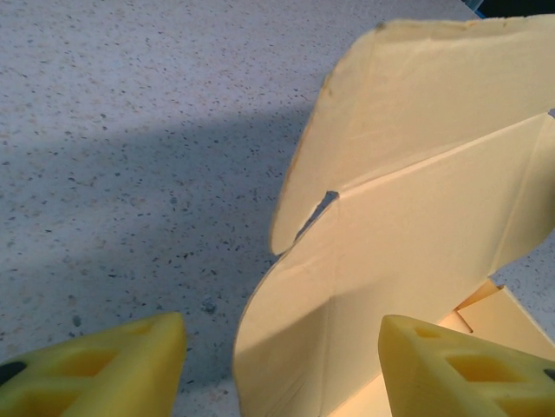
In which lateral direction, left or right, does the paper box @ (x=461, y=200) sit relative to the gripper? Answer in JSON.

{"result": "right"}

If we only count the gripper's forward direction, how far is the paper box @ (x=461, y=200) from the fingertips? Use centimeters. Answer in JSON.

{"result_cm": 6.3}

